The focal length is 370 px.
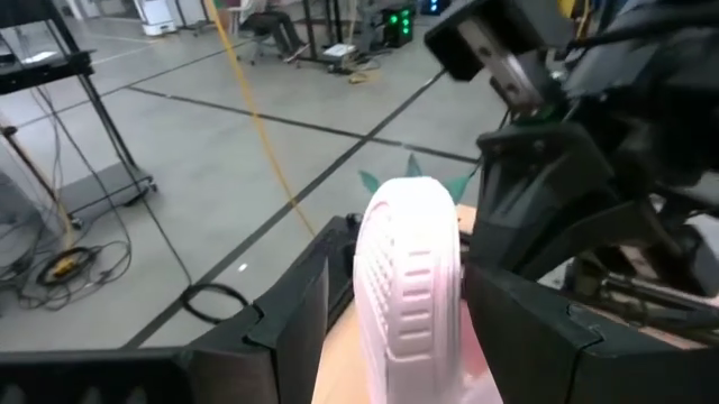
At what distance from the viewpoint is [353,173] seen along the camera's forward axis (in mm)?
2703

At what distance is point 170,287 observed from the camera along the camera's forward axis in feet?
6.092

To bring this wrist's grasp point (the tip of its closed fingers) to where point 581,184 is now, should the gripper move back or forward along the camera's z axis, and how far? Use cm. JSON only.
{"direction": "forward", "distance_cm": 4.3}

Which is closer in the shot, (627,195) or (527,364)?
(527,364)

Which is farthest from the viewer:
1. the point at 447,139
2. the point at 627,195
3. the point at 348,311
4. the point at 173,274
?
the point at 447,139

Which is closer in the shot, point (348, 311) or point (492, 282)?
point (492, 282)

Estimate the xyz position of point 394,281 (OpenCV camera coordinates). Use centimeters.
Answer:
(0.9, 2.1, 9.9)

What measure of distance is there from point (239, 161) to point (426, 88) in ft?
7.223

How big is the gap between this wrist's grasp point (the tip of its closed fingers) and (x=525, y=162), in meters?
0.099

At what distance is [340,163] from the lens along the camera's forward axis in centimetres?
282.9

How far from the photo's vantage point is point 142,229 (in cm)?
227.9

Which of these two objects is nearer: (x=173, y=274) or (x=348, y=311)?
(x=348, y=311)

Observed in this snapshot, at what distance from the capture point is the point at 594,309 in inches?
24.38

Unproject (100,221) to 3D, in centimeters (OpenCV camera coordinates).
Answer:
(-172.3, 10.9, 236.4)

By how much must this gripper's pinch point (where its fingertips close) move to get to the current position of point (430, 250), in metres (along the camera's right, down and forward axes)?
(0.009, -0.006, -0.009)

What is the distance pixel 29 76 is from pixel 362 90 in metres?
2.843

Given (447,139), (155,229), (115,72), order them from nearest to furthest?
(155,229) < (447,139) < (115,72)

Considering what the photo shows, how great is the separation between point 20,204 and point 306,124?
6.973ft

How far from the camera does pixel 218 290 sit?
1.649 meters

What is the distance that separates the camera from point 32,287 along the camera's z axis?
193.0cm

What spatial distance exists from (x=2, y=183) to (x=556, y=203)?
2.743m

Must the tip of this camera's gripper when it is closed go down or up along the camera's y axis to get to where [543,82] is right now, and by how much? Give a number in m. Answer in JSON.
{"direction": "up", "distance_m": 0.074}

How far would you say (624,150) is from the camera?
0.154 meters

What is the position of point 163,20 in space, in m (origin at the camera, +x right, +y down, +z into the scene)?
(-2.979, -2.766, 5.379)

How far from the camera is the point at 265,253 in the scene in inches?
81.51

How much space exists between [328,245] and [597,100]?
928 mm

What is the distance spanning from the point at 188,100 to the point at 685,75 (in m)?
4.643
